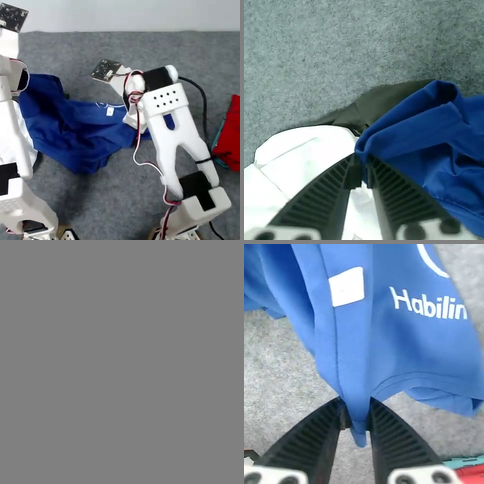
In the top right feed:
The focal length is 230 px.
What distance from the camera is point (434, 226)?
74 millimetres

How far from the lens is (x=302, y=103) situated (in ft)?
1.035

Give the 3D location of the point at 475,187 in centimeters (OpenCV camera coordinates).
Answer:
(10.9, 6.6, 21.6)

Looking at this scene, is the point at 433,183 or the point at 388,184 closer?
the point at 388,184

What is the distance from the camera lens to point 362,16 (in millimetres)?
302

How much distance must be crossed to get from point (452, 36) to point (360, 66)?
119 mm

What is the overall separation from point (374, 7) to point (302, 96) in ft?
0.501

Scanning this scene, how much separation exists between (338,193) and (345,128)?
0.171m

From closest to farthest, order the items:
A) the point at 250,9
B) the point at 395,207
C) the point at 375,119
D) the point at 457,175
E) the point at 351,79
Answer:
the point at 395,207 → the point at 457,175 → the point at 375,119 → the point at 351,79 → the point at 250,9

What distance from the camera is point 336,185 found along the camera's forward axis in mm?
103

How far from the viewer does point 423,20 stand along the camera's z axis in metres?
0.282

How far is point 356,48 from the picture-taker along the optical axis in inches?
11.82

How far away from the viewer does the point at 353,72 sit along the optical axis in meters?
0.299

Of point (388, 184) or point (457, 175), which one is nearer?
point (388, 184)

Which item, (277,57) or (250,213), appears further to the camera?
(277,57)

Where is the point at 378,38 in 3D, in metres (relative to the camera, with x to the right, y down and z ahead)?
(0.019, -0.107, 0.294)

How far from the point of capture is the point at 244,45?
345 mm

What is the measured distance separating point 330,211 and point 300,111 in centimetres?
24.3

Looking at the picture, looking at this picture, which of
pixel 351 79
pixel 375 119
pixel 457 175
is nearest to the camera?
pixel 457 175

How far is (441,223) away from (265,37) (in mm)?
348

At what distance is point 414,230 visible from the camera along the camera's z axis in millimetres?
73

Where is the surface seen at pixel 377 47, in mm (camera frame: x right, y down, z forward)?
(17, -95, 294)

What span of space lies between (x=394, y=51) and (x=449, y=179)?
0.551 feet
